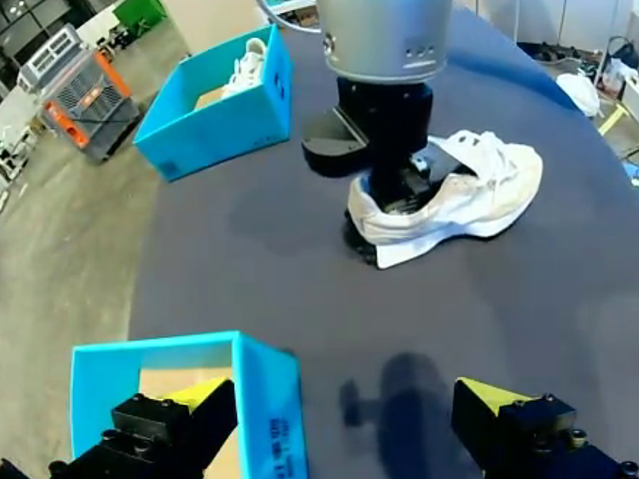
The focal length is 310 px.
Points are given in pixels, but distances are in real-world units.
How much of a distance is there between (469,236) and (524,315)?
132 millimetres

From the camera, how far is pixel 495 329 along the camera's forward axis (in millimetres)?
318

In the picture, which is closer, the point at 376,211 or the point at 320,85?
the point at 376,211

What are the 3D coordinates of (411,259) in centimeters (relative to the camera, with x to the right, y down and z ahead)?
(12.2, 2.6, 39.6)

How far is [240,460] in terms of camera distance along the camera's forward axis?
197 mm

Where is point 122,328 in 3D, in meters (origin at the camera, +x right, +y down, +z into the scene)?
(-1.166, 0.485, 1.485)

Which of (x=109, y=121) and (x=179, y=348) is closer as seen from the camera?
(x=179, y=348)

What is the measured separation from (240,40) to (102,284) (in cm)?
184.1

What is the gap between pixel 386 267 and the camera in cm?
39.9

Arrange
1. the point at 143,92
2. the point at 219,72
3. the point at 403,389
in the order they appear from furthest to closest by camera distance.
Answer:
the point at 143,92 → the point at 219,72 → the point at 403,389

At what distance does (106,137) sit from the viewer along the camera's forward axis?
2545 mm

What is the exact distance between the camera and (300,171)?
0.53m

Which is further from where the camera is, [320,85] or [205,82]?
[205,82]

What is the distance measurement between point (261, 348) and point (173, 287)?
0.28 m

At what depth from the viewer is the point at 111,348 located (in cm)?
29.4

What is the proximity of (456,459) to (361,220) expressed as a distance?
304 mm

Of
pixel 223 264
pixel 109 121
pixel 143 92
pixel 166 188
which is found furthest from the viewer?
pixel 143 92

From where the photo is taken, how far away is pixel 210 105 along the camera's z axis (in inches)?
19.32

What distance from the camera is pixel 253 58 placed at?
0.62 m

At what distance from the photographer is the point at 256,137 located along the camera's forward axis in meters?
0.57

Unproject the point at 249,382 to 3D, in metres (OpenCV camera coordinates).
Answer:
(-0.064, 0.124, 0.246)

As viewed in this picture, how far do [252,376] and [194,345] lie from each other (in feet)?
0.23

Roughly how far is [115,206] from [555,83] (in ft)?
9.05
